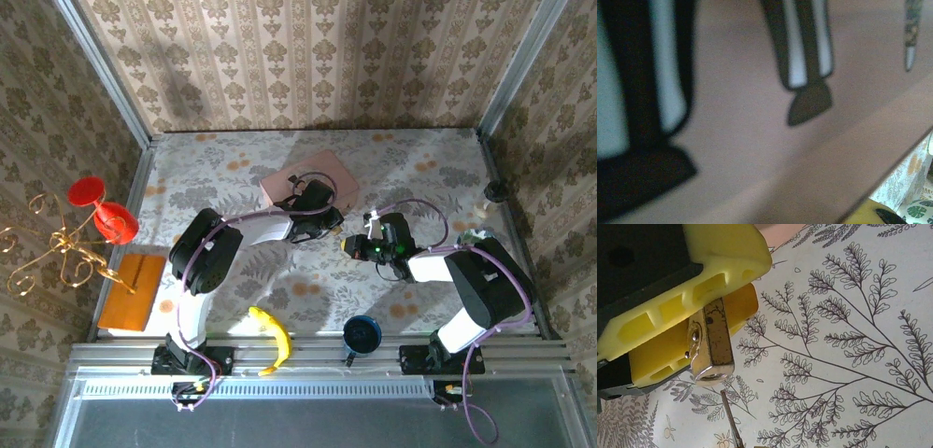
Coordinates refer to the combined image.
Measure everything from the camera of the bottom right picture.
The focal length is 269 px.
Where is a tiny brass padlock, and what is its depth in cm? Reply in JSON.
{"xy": [711, 344], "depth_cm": 8.7}
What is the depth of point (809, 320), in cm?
12.7
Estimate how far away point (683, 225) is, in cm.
6.5
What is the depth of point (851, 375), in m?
0.109
